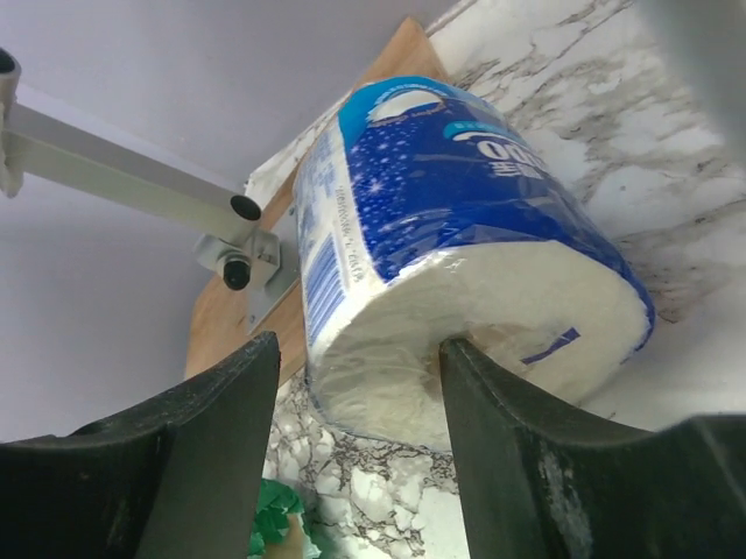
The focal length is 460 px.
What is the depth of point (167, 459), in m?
0.070
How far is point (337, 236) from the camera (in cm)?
13.5
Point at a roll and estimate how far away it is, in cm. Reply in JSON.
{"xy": [438, 230], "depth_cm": 11.2}
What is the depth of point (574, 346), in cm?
13.6
